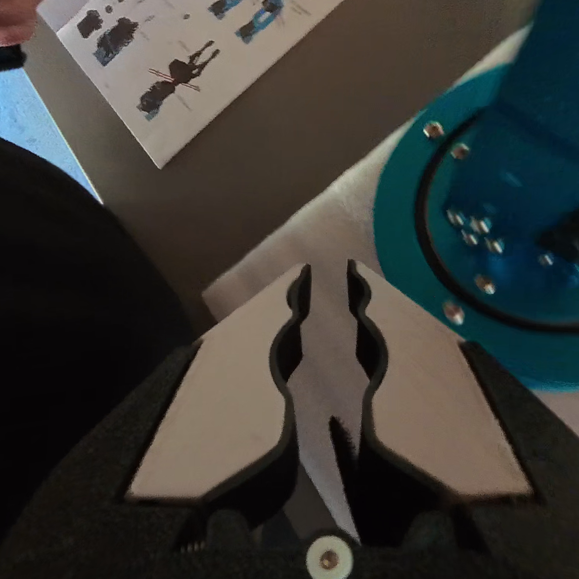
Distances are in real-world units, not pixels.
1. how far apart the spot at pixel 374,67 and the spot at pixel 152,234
18.8 centimeters
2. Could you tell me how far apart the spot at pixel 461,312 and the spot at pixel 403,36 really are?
22.1 centimeters
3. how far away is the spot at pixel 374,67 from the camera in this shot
26.3 centimeters
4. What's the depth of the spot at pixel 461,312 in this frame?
12.6 centimeters
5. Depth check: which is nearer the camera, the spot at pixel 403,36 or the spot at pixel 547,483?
the spot at pixel 547,483
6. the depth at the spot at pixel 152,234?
29.5 centimeters
